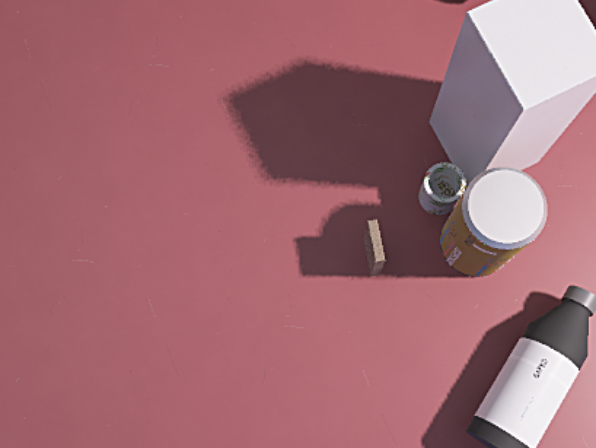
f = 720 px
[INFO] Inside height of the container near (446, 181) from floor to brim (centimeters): 4 cm
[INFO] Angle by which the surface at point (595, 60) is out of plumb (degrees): 90 deg
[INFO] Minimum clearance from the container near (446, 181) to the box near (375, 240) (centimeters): 6 cm
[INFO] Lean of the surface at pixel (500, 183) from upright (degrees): 90 deg
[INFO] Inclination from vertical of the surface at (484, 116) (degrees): 0 deg
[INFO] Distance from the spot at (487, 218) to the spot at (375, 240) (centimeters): 10 cm
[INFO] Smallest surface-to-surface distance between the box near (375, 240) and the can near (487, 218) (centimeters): 6 cm
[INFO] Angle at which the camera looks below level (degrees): 75 deg
